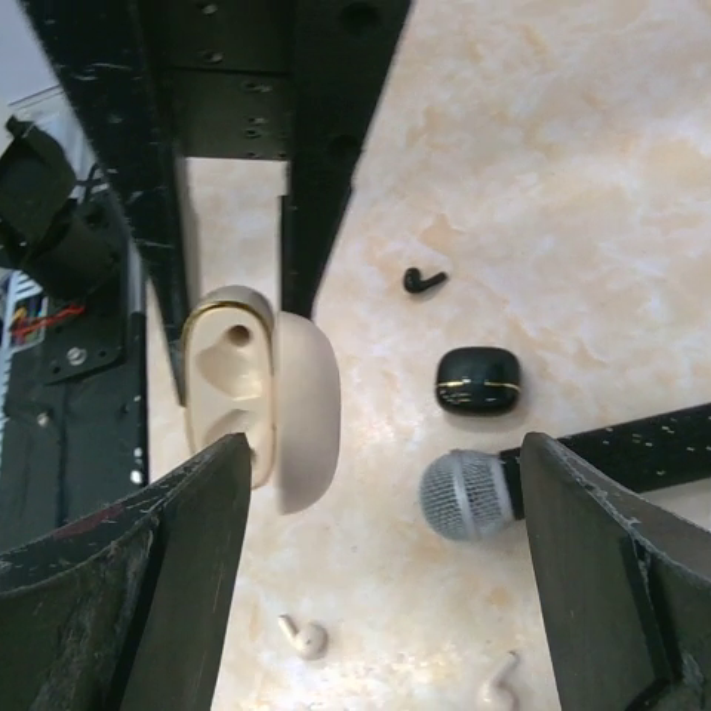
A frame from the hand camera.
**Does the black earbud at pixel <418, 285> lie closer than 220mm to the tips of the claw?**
nope

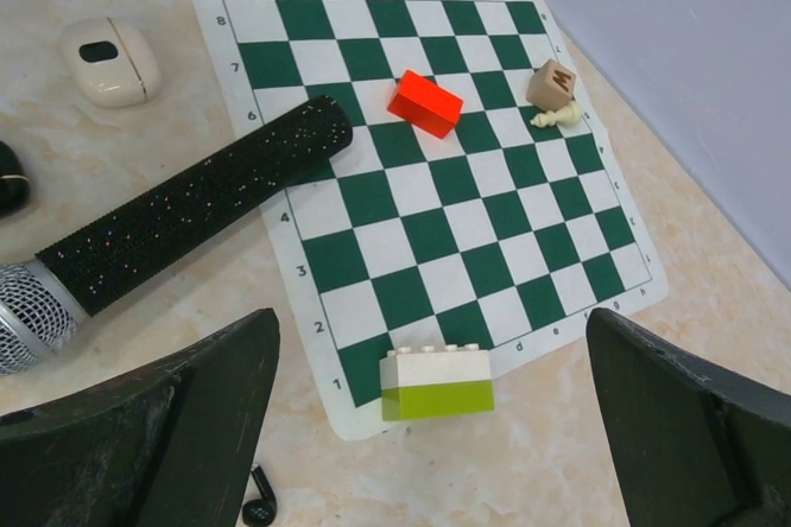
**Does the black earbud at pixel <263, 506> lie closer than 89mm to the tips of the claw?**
nope

